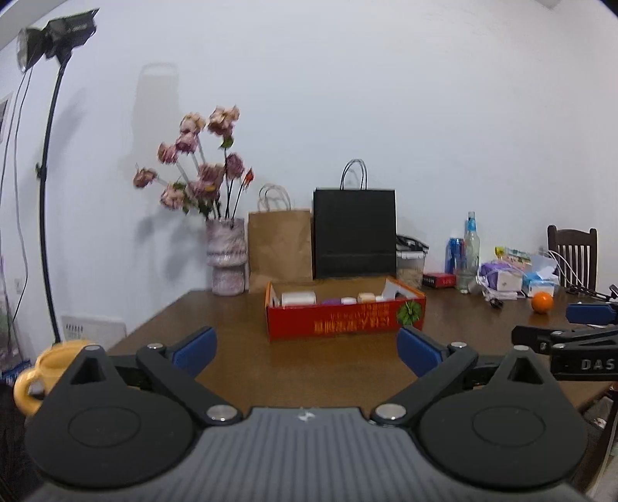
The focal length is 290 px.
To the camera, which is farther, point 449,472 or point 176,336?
point 176,336

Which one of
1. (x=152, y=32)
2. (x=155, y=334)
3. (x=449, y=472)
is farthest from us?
(x=152, y=32)

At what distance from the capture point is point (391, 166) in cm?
96.6

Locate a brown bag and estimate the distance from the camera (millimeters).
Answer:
(279, 245), 926 millimeters

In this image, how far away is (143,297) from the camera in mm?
1004

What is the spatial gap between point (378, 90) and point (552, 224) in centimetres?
102.7

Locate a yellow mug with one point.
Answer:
(42, 374)

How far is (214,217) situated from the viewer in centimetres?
86.9

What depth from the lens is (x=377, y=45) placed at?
0.903 metres

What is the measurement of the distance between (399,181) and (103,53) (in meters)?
1.499

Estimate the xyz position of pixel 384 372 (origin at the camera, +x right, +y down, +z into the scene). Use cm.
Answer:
(11.8, 17.8, 41.0)

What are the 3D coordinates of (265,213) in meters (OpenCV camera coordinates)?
(-0.141, -0.145, 0.938)

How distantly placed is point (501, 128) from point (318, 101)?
79.9cm

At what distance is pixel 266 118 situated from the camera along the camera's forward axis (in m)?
0.935

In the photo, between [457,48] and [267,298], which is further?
[457,48]

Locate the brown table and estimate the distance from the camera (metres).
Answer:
(301, 366), 0.440 metres

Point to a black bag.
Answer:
(355, 233)

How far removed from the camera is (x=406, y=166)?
967 millimetres

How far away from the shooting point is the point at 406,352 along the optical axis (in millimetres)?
124

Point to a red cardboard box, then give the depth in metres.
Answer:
(345,322), 0.553 metres

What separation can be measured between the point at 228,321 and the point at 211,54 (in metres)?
1.007

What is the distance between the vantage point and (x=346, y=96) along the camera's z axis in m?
0.931
